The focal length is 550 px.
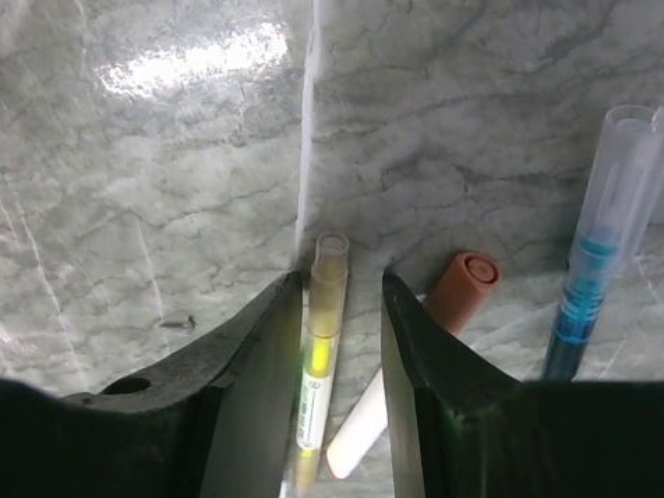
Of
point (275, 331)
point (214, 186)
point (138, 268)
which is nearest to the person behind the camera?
point (275, 331)

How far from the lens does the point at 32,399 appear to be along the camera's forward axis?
0.121ft

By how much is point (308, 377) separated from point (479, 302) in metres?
0.062

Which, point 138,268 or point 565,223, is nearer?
point 565,223

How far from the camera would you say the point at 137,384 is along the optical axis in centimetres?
7.9

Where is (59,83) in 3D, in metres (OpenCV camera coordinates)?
(-0.059, -0.036, 0.119)

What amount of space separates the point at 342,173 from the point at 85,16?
6.1 cm

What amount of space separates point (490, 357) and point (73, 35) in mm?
138

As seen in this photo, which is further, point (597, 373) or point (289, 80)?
point (597, 373)

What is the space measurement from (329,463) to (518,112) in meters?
0.158

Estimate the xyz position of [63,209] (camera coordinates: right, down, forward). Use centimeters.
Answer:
(-7.0, -1.0, 14.6)

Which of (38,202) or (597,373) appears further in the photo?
(597,373)

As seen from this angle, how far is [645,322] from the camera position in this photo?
0.147m

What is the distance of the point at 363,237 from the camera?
0.139 m

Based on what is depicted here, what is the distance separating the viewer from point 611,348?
0.156 meters

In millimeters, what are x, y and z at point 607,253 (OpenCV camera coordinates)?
(61, 1, 119)

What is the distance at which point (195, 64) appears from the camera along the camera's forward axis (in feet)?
0.364

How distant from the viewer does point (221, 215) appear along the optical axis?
0.140m

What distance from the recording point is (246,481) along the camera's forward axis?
84 mm

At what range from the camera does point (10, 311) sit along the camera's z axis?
18.3 centimetres

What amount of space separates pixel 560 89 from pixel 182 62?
76 millimetres

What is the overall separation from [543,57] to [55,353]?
0.183m

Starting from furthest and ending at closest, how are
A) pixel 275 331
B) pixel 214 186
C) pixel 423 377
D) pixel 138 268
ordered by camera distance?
1. pixel 138 268
2. pixel 214 186
3. pixel 275 331
4. pixel 423 377
